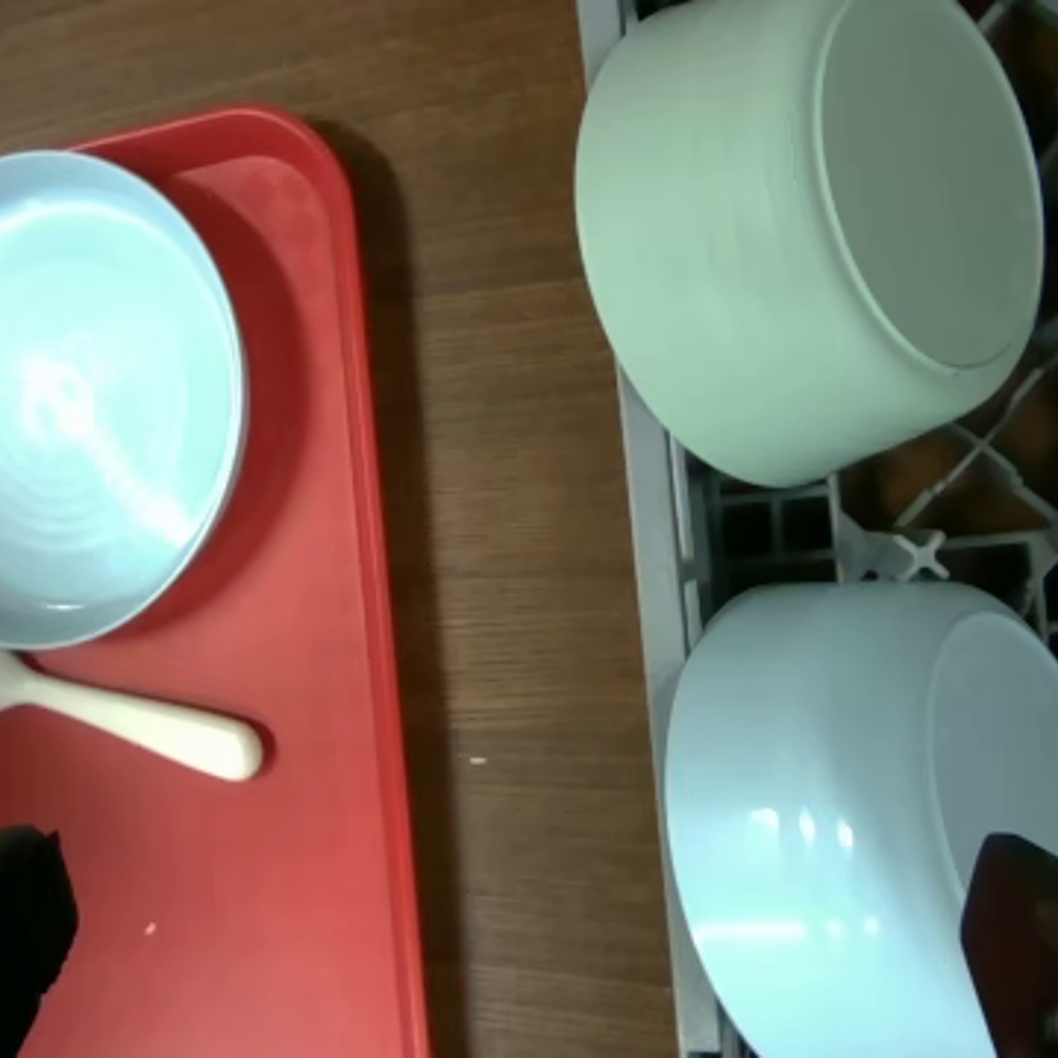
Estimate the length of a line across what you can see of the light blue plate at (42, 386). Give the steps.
Real size ≈ 18.4 cm
Edges: (41, 154), (41, 648)
Size in the image = 648 - 154 = 494 px
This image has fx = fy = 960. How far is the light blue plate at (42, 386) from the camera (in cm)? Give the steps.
Distance from the camera = focal length * real size / size in the image = 960 * 18.4 / 494 = 35.8 cm
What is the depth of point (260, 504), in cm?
34.8
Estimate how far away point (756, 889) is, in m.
0.178
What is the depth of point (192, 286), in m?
0.348
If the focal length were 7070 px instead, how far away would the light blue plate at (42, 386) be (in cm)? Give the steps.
Distance from the camera = focal length * real size / size in the image = 7070 * 18.4 / 494 = 263.3 cm
